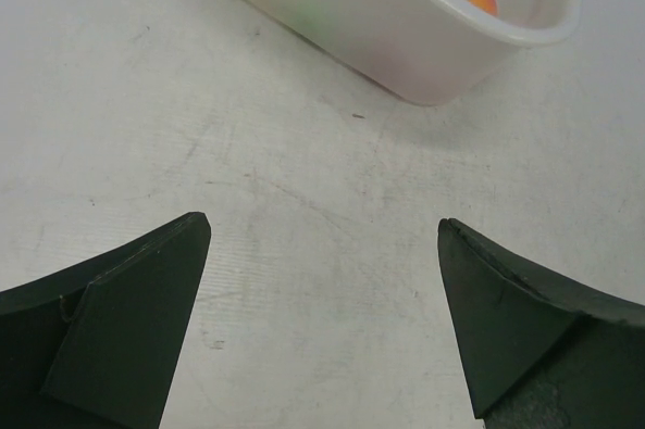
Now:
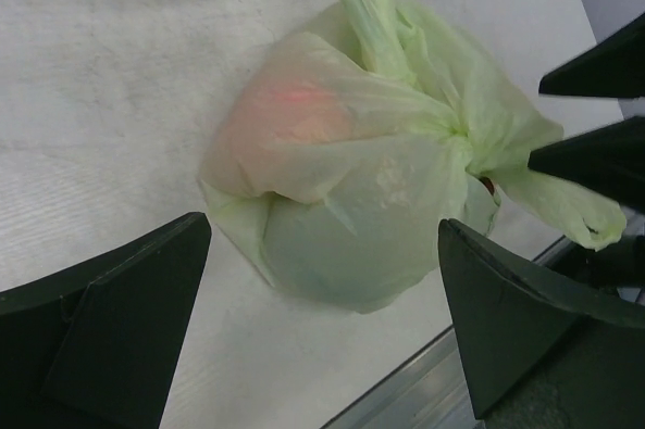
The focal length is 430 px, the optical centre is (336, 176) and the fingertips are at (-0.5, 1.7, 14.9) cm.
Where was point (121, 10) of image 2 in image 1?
[397, 141]
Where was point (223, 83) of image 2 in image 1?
[448, 209]
